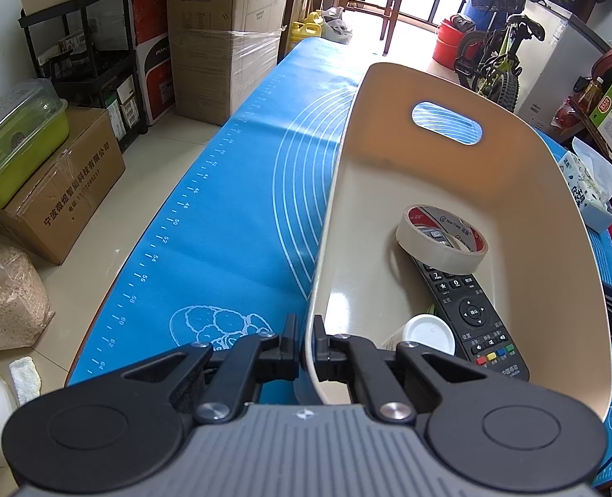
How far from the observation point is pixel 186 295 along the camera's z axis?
22.0cm

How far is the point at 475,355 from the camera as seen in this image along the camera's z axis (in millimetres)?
176

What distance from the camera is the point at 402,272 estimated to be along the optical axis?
0.253 m

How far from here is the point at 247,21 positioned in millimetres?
724

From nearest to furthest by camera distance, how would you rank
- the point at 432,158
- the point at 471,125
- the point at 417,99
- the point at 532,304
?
the point at 532,304
the point at 417,99
the point at 432,158
the point at 471,125

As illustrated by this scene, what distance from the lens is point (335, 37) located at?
54.86 inches

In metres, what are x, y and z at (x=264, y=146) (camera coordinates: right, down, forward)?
(-0.045, -0.110, 0.319)

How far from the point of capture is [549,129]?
1036 millimetres

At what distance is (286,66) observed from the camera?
0.433m

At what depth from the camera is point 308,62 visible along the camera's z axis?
45.1cm

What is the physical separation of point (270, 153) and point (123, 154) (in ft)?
2.736

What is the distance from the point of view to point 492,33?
0.963m

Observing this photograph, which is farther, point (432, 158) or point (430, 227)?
point (432, 158)

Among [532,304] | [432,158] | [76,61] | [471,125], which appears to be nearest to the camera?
[532,304]

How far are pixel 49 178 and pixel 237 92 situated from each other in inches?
25.38

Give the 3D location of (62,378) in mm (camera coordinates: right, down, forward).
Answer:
(-576, 308, 516)

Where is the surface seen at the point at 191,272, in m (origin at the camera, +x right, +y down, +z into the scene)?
(-0.090, 0.019, 0.230)

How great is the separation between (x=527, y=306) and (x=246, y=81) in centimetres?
101.7

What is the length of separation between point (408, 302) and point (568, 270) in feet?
0.472

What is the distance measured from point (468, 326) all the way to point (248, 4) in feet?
3.061

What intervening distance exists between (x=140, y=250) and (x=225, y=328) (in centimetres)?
10.0

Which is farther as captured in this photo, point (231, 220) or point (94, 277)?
point (94, 277)

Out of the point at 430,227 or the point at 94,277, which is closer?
the point at 430,227
